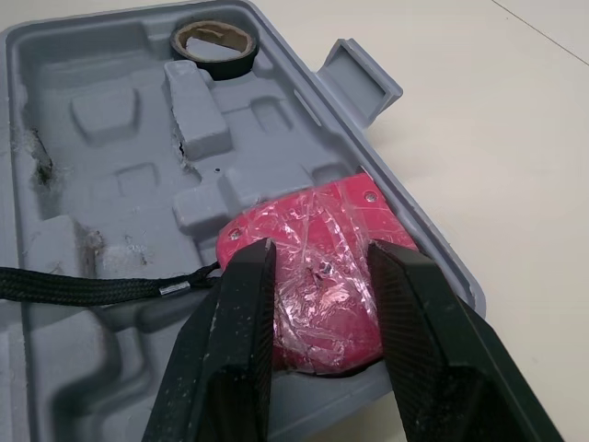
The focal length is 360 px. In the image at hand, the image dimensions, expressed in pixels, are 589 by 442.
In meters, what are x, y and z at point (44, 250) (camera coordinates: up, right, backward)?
(-0.009, -0.075, -0.106)

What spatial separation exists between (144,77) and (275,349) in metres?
0.139

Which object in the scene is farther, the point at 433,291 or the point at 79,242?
the point at 79,242

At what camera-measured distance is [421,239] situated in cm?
11.7

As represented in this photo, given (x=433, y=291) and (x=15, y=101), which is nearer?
(x=433, y=291)

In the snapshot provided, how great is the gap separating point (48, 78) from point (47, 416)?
0.146 meters

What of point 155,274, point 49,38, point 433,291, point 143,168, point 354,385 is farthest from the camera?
point 49,38

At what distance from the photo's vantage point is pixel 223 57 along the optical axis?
17.4 cm

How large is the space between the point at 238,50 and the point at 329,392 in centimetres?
16.4

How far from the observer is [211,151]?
13.8 cm

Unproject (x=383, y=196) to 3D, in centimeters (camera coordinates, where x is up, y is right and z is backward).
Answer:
(0.9, 3.0, -12.1)

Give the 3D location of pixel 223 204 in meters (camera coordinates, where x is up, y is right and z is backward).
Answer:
(0.006, -0.024, -0.122)

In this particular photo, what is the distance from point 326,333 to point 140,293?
55mm

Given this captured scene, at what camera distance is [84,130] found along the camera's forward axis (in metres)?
0.144

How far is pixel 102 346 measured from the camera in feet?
0.304

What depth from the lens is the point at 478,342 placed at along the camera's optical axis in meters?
0.061

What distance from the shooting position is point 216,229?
121 mm

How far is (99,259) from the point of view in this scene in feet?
0.368

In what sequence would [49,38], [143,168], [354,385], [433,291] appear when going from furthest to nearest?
[49,38] > [143,168] > [354,385] > [433,291]

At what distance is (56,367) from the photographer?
0.291 ft

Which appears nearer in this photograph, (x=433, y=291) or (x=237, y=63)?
(x=433, y=291)

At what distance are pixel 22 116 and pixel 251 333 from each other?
5.38 inches

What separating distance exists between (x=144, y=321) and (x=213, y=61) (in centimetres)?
11.9
